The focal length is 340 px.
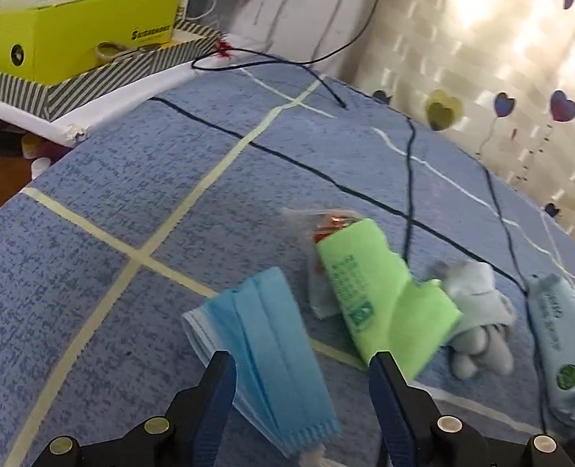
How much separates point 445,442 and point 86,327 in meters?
0.158

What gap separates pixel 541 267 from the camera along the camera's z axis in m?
0.368

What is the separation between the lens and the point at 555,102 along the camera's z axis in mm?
481

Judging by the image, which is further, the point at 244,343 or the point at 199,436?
the point at 244,343

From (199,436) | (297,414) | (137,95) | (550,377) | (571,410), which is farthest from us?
(137,95)

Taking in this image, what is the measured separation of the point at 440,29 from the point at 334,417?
588 mm

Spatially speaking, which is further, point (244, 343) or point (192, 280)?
point (192, 280)

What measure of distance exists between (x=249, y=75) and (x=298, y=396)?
1.309 ft

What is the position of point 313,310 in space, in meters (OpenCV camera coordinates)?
(0.015, 0.045, 0.193)

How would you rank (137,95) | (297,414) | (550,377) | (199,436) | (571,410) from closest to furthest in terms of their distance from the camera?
(199,436)
(297,414)
(571,410)
(550,377)
(137,95)

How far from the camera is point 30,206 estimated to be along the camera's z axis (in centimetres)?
17.0

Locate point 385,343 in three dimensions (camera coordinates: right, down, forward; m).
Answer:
(0.056, 0.062, 0.180)

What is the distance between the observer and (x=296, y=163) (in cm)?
29.7

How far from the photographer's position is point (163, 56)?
35.4 centimetres

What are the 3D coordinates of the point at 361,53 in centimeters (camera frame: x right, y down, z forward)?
(12.5, -32.0, 52.0)

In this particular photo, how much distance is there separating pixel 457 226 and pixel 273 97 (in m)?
0.256

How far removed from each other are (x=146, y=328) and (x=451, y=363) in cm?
19.3

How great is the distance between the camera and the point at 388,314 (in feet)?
0.633

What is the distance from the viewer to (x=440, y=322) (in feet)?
0.627

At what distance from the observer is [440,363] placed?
7.75 inches

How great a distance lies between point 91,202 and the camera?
7.55 inches

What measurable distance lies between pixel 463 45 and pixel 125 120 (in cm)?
52.3

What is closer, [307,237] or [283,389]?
[283,389]
